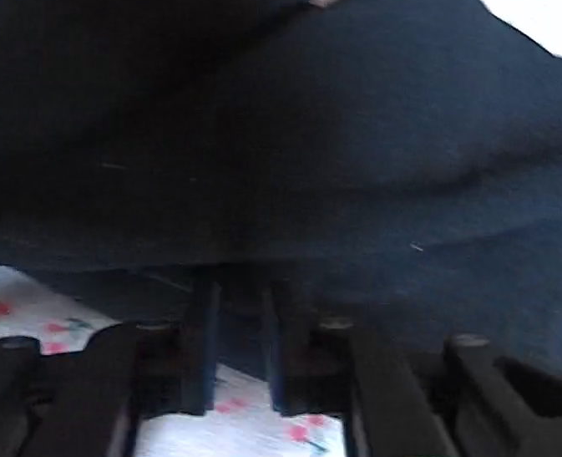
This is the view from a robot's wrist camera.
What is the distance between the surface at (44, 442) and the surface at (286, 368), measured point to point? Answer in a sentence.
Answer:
Between the surface at (44, 442) and the surface at (286, 368), the distance is 0.041 m.
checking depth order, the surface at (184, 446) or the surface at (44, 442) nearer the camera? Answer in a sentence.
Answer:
Comparing the surface at (184, 446) and the surface at (44, 442), the smaller distance from the camera belongs to the surface at (44, 442).
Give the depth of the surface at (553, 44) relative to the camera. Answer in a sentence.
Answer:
The z-distance from the camera to the surface at (553, 44) is 0.387 m.
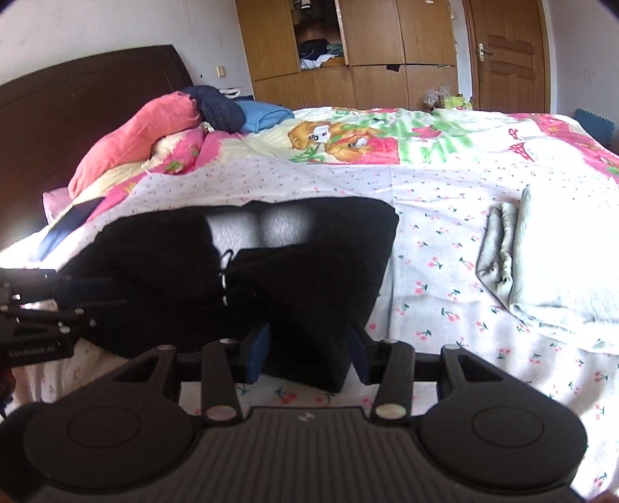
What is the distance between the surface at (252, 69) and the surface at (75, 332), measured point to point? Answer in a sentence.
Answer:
Between the surface at (252, 69) and the surface at (75, 332), the distance is 2.546 m.
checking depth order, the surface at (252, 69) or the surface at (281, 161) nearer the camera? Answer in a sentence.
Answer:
Comparing the surface at (252, 69) and the surface at (281, 161), the smaller distance from the camera belongs to the surface at (281, 161).
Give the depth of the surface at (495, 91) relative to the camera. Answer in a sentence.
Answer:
The z-distance from the camera to the surface at (495, 91) is 1.970 m.
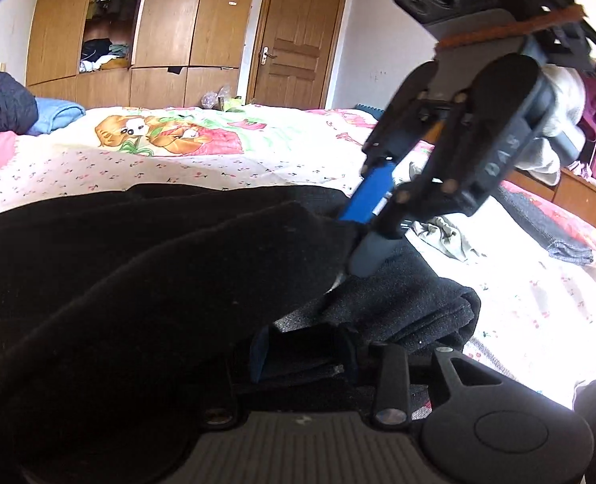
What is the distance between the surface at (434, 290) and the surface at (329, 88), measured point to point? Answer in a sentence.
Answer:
Between the surface at (434, 290) and the surface at (329, 88), the distance is 3.397 m.
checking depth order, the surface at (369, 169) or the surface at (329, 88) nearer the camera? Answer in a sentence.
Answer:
Comparing the surface at (369, 169) and the surface at (329, 88), the smaller distance from the camera belongs to the surface at (369, 169).
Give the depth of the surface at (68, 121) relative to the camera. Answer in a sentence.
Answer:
The z-distance from the camera to the surface at (68, 121) is 0.621 m.
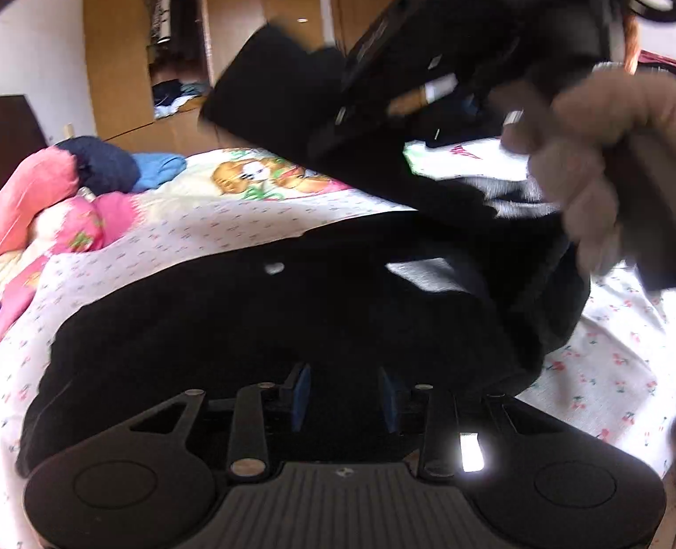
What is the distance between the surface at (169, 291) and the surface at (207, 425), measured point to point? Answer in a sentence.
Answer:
Between the surface at (169, 291) and the surface at (207, 425), the distance is 0.217 m.
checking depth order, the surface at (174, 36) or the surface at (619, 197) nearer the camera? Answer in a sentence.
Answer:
Comparing the surface at (174, 36) and the surface at (619, 197), the smaller distance from the camera belongs to the surface at (619, 197).
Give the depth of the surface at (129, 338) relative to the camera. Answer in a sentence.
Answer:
The z-distance from the camera to the surface at (129, 338) is 0.221 m.
